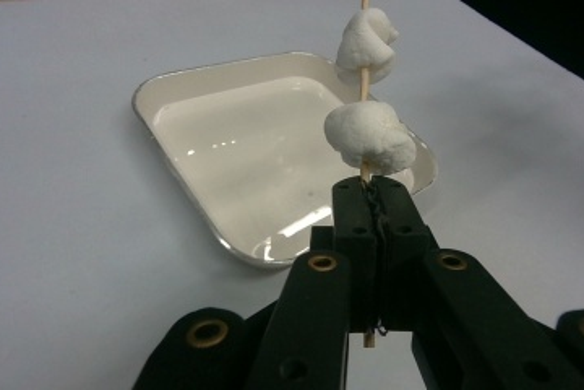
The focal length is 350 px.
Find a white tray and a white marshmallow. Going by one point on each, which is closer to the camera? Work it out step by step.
White tray: pixel (232, 116), depth ≈ 23.6 cm
White marshmallow: pixel (367, 134), depth ≈ 11.0 cm
Depths: 11.0 < 23.6
Closer: white marshmallow
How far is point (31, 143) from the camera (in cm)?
18.7
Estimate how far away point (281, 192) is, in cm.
20.5
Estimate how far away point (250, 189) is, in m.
0.201
